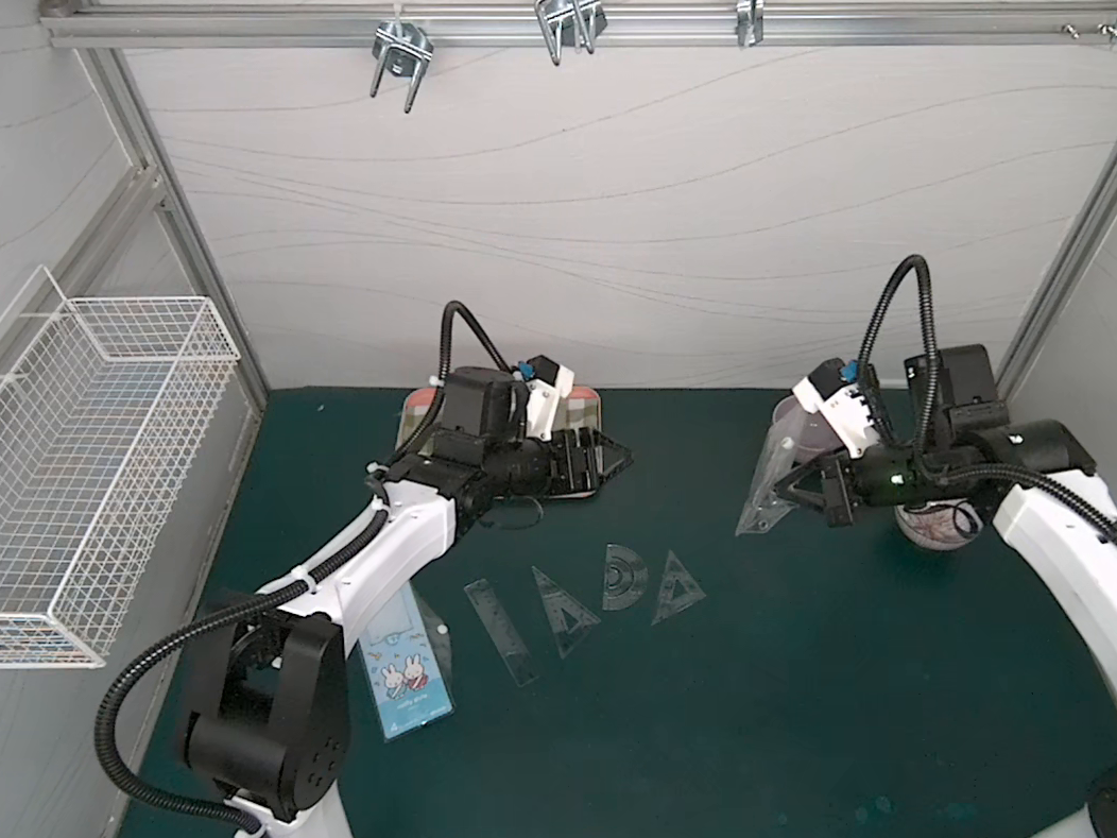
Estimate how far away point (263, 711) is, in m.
0.497
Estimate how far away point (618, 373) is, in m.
1.242
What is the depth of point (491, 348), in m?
0.804
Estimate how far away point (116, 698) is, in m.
0.434
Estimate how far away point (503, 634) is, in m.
0.971
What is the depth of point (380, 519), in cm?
58.4
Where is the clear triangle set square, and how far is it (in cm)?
(676, 601), 100.7 cm
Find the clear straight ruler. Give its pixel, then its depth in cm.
(483, 599), 100.8 cm
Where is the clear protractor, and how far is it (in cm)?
(623, 576), 102.9 cm
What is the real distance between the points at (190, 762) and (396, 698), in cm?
42.4
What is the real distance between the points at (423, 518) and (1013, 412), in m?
1.053
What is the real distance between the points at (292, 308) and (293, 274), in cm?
5.5
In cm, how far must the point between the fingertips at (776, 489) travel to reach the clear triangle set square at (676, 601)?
27.5
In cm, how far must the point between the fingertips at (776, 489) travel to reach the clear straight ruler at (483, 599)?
42.3
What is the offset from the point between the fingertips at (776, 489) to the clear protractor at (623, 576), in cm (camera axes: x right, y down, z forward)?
-15.0, 12.2, 23.6
